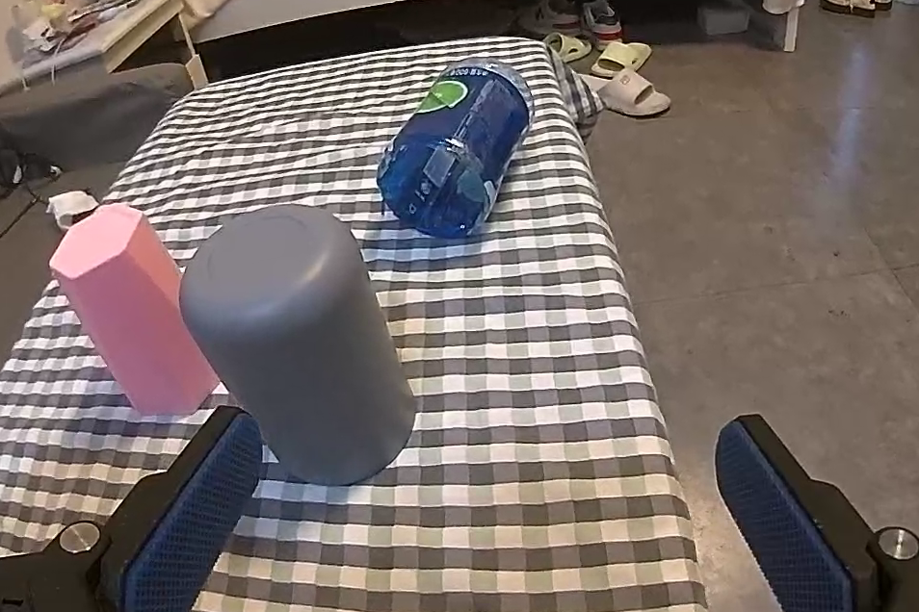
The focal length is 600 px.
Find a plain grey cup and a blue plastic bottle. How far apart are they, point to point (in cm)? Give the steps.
Plain grey cup: at (279, 303), depth ≈ 18.3 cm
Blue plastic bottle: at (445, 165), depth ≈ 31.9 cm
Gap across the image ≈ 7.7 cm
Depth gap = 31.9 - 18.3 = 13.6 cm
Straight-line distance = sqrt(gap across the image^2 + depth gap^2) = sqrt(7.7^2 + 13.6^2) = 15.6 cm
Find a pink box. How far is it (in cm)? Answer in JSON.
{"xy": [114, 268], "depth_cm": 22.1}
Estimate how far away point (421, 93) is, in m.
0.51
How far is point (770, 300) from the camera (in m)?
0.95
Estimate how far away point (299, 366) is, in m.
0.19
